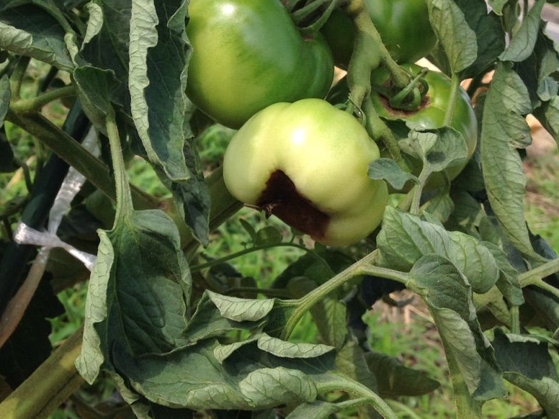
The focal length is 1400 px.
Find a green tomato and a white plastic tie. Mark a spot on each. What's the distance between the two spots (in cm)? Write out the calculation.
Green tomato: pixel (308, 170), depth ~ 55.3 cm
White plastic tie: pixel (57, 218), depth ~ 69.7 cm
Difference across the image ~ 12.0 cm
Depth difference = 69.7 - 55.3 = 14.4 cm
Total distance = sqrt(difference across the image**2 + depth difference**2) = sqrt(12.0**2 + 14.4**2) = 18.7 cm
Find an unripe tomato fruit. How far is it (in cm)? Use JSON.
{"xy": [250, 49], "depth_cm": 57.5}
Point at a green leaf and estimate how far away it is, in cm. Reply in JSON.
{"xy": [162, 62], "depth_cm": 52.7}
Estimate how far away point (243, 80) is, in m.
0.578
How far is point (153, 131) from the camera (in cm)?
51.1
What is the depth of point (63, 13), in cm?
57.5
